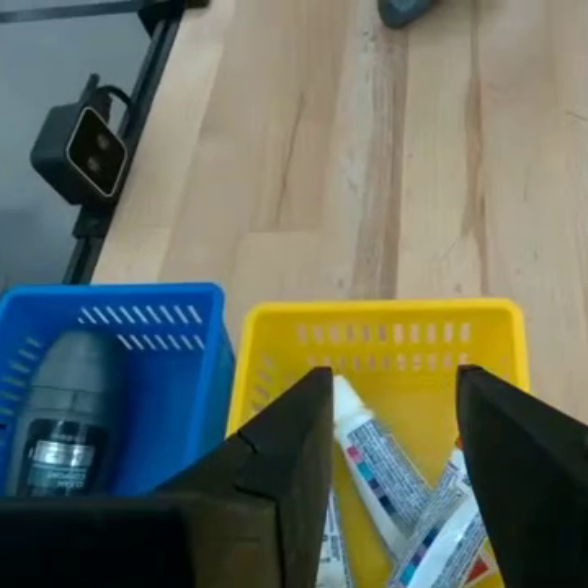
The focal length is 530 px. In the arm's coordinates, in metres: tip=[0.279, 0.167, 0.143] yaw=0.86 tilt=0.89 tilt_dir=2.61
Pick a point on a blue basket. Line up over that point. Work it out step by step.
Blue basket: at (164, 317)
Going straight down, the gripper lands at: (434, 489)
Offset right in the picture ≈ -0.118 m
Offset up in the picture ≈ 0.076 m
Picture right, in the arm's axes = (cos(yaw), sin(yaw)) = (cos(0.86), sin(0.86)) = (0.652, 0.758)
Picture up, in the arm's axes = (-sin(yaw), cos(yaw)) = (-0.758, 0.652)
Move = offset right × picture right + offset up × picture up = -0.118 × (0.652, 0.758) + 0.076 × (-0.758, 0.652) = (-0.135, -0.040) m
Target = tip + move = (0.279, 0.167) + (-0.135, -0.040) = (0.144, 0.127) m
Length of the move = √((-0.135)² + (-0.040)²) = 0.141 m
Lined up to begin with (within 0.02 m)? 0.141 ≥ 0.02, so no
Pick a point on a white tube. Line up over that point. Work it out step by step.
White tube: at (334, 564)
Going straight down, the gripper lands at: (434, 489)
Offset right in the picture ≈ -0.042 m
Offset up in the picture ≈ -0.027 m
Picture right, in the arm's axes = (cos(yaw), sin(yaw)) = (cos(0.86), sin(0.86)) = (0.652, 0.758)
Picture up, in the arm's axes = (-sin(yaw), cos(yaw)) = (-0.758, 0.652)
Move = offset right × picture right + offset up × picture up = -0.042 × (0.652, 0.758) + (-0.027) × (-0.758, 0.652) = (-0.007, -0.049) m
Target = tip + move = (0.279, 0.167) + (-0.007, -0.049) = (0.272, 0.118) m
Length of the move = √((-0.007)² + (-0.049)²) = 0.049 m
Lined up to begin with (within 0.02 m)? 0.049 ≥ 0.02, so no
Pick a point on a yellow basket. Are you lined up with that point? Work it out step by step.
Yellow basket: at (396, 343)
Going straight down, the gripper lands at: (434, 489)
Offset right in the picture ≈ -0.011 m
Offset up in the picture ≈ 0.059 m
Picture right, in the arm's axes = (cos(yaw), sin(yaw)) = (cos(0.86), sin(0.86)) = (0.652, 0.758)
Picture up, in the arm's axes = (-sin(yaw), cos(yaw)) = (-0.758, 0.652)
Move = offset right × picture right + offset up × picture up = -0.011 × (0.652, 0.758) + 0.059 × (-0.758, 0.652) = (-0.052, 0.030) m
Target = tip + move = (0.279, 0.167) + (-0.052, 0.030) = (0.227, 0.197) m
Length of the move = √((-0.052)² + 0.030²) = 0.060 m
Lined up (within 0.02 m)? 0.060 ≥ 0.02, so no
